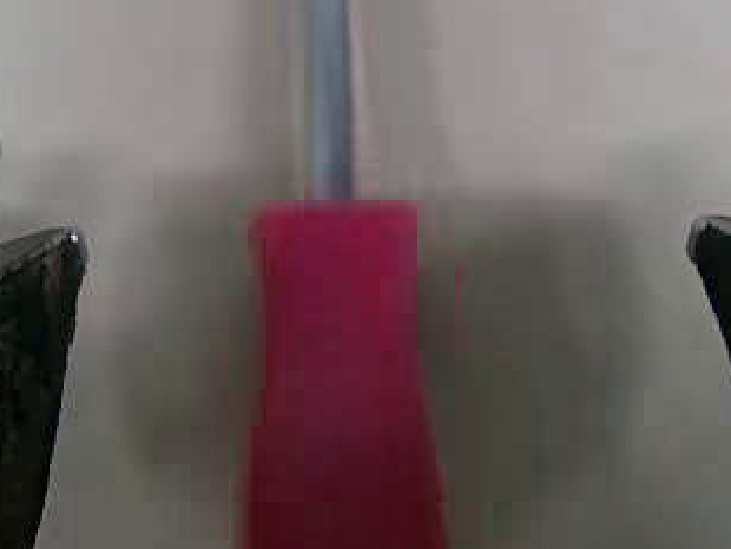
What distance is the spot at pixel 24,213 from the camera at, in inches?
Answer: 4.3
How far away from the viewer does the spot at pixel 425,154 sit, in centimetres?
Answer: 11.2
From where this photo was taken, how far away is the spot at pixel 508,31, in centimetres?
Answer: 11.7
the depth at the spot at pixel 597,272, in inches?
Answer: 4.3
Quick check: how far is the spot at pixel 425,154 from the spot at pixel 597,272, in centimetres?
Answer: 2.4
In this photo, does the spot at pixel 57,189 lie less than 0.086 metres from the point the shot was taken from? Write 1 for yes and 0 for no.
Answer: 0
